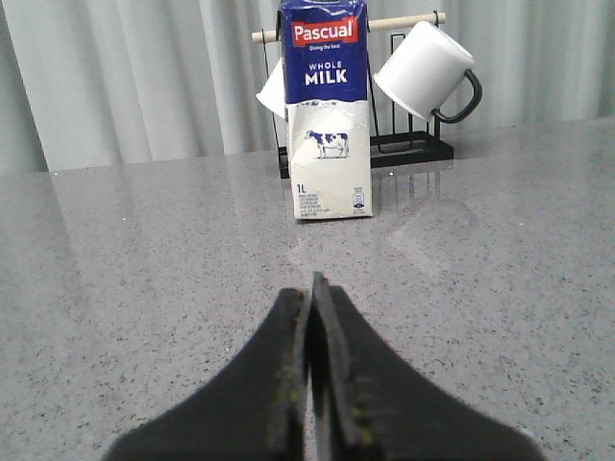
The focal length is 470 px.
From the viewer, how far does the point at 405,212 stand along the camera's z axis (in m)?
0.447

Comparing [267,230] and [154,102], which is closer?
[267,230]

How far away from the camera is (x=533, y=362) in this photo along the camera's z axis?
9.42 inches

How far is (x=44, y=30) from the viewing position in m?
0.689

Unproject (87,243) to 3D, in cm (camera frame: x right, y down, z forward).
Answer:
(-20.7, 3.0, 44.8)

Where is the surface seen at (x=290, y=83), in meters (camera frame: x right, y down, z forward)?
(-0.015, -0.108, 0.400)

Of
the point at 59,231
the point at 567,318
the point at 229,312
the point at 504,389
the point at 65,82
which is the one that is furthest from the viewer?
the point at 65,82

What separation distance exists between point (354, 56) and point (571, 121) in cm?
51.7

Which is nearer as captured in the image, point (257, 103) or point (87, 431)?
point (87, 431)

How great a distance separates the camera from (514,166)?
1.811 ft

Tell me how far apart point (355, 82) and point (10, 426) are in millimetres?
327

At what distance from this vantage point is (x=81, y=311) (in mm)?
330

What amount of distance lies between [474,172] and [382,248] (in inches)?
8.90

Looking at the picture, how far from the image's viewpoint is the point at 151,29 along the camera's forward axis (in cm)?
69.7

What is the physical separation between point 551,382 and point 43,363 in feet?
0.895

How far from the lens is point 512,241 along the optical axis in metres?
0.370

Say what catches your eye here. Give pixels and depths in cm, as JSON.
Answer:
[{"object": "milk", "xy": [328, 115], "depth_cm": 40.7}]

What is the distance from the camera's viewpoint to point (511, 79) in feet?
2.374
